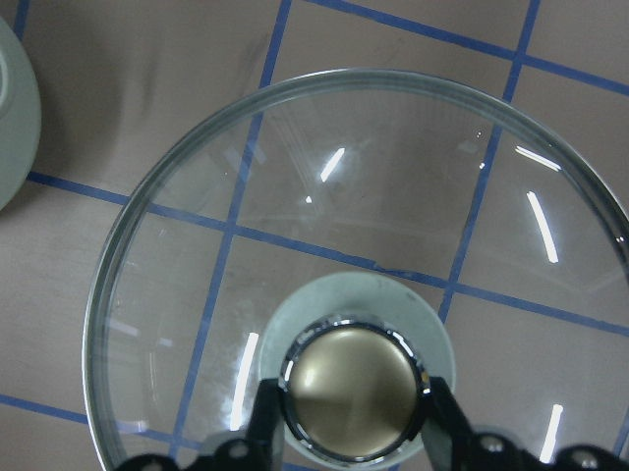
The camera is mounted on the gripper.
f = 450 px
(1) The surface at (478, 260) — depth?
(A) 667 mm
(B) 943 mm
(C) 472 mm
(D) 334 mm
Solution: C
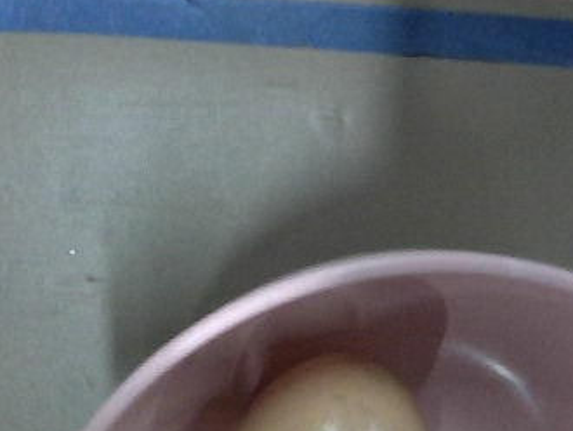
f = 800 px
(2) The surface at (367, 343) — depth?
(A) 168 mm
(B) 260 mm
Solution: A
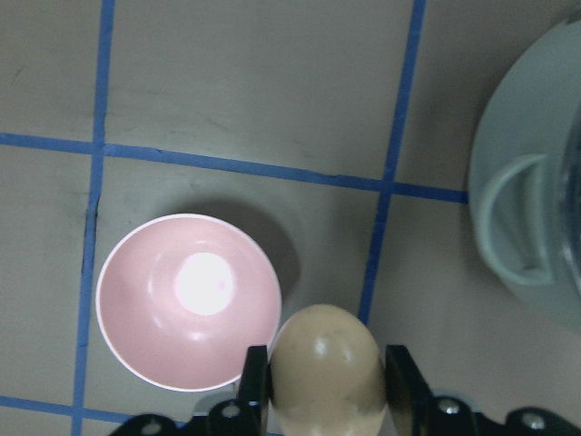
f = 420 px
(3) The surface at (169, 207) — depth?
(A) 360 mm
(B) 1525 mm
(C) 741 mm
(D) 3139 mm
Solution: A
